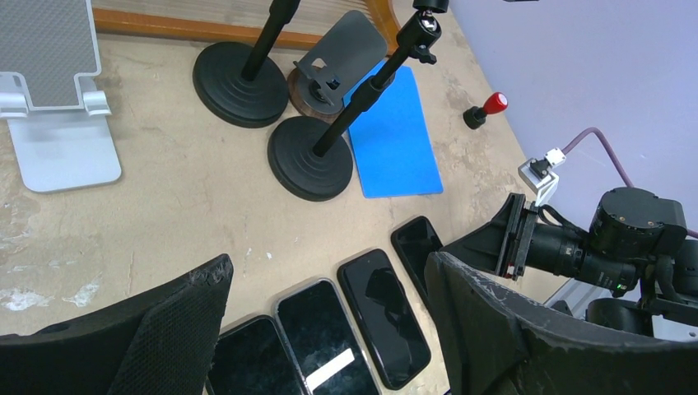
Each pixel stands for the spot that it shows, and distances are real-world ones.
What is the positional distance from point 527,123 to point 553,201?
183 millimetres

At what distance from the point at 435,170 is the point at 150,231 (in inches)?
16.13

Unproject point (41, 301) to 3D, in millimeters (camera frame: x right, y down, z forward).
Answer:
(-233, 75, 261)

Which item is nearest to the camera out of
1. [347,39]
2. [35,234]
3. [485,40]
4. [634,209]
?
[35,234]

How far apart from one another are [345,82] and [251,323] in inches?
11.27

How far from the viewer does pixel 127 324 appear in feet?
0.26

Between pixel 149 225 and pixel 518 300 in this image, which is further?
pixel 149 225

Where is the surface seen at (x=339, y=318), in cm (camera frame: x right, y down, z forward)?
(-1.6, 12.5, 37.7)

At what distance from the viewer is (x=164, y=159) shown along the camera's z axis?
1.134 ft

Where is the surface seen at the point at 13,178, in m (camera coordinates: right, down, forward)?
(-0.269, -0.018, 0.277)

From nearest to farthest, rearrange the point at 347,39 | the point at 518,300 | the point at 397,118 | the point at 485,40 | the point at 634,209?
the point at 518,300
the point at 634,209
the point at 347,39
the point at 397,118
the point at 485,40

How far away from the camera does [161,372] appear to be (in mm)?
93

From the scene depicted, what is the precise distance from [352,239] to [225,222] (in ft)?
0.50

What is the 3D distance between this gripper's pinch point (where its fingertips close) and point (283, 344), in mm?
227

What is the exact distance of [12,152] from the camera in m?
0.28

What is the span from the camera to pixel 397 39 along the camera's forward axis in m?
0.28

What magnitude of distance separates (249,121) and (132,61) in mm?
129

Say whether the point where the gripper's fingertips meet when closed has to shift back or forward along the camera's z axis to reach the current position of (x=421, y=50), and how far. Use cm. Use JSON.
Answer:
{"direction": "forward", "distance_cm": 12.3}

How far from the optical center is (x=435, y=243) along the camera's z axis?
0.50 metres

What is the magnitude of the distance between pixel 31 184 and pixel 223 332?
195mm

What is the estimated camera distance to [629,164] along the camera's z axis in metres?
0.67

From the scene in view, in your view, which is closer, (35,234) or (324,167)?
(35,234)

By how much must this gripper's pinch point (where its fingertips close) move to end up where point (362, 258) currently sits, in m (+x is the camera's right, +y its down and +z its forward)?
(0.018, 0.044, 0.272)

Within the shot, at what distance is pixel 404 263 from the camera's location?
1.520ft

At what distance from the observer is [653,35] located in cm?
60.9

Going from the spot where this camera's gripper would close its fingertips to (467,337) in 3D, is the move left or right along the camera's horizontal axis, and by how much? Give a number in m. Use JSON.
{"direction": "right", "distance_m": 0.045}
